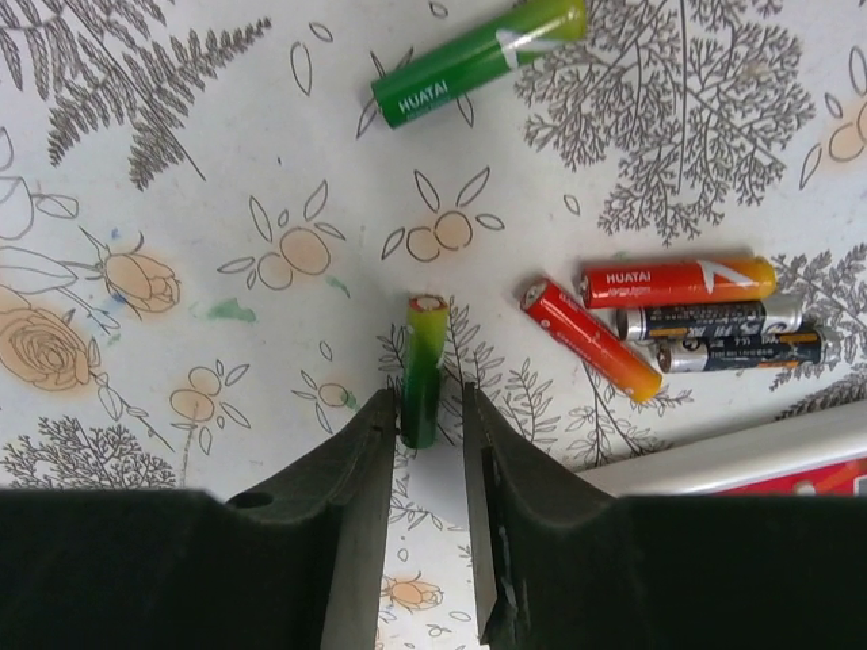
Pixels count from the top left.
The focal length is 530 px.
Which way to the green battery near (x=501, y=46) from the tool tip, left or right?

Right.

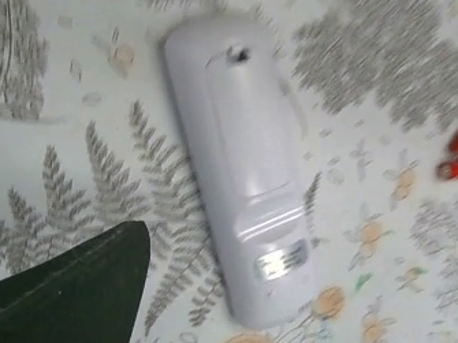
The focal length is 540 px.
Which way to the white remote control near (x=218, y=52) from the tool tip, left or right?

Left.

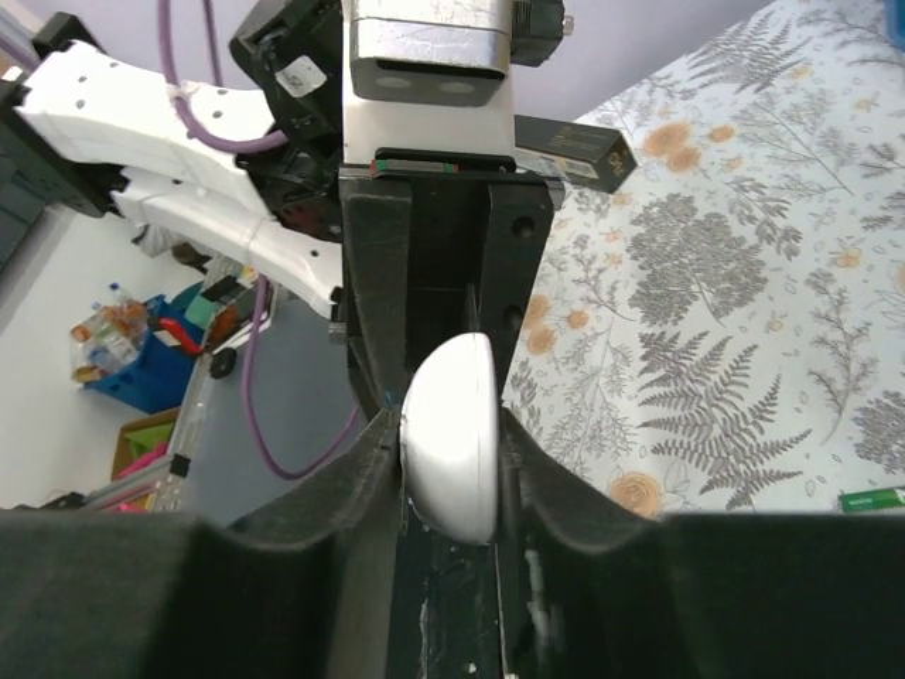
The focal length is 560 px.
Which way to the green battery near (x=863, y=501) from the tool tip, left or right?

Right.

